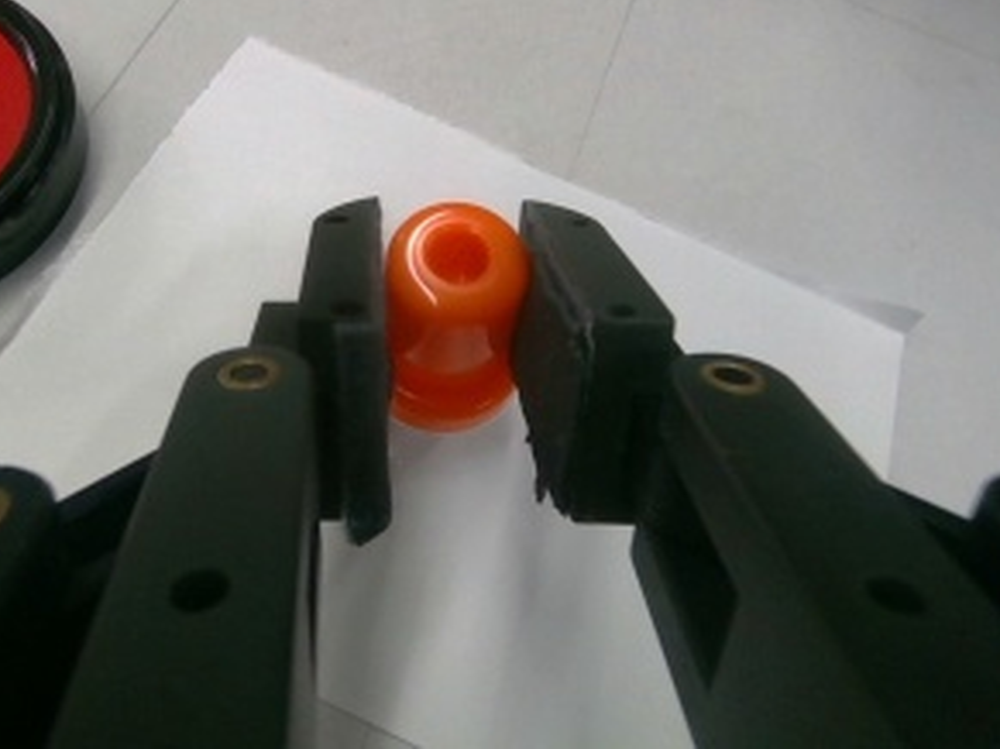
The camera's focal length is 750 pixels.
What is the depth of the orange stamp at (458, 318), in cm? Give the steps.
Actual size ≈ 3.2 cm
Edge pixels: (458, 204), (458, 427)
Apparent size = 427 - 204 = 223 px
Distance = focal length · actual size / apparent size = 750 · 3.2 / 223 = 10.8 cm
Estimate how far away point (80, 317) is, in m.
0.127
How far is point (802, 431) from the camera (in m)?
0.068
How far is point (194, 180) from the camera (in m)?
0.141
